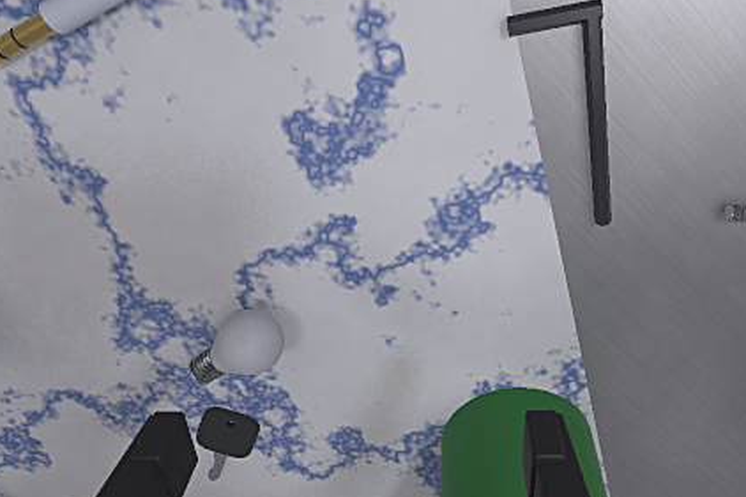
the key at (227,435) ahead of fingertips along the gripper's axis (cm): 9.4
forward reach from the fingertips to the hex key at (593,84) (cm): 9.0
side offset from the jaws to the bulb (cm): left by 5.3
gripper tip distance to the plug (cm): 14.5
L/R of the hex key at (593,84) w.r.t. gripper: right
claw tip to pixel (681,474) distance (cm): 20.1
